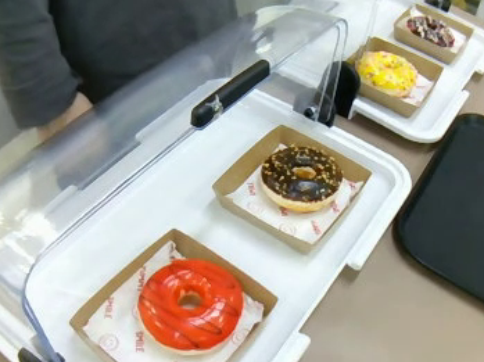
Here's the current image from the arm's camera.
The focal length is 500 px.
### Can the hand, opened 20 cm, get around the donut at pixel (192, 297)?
yes

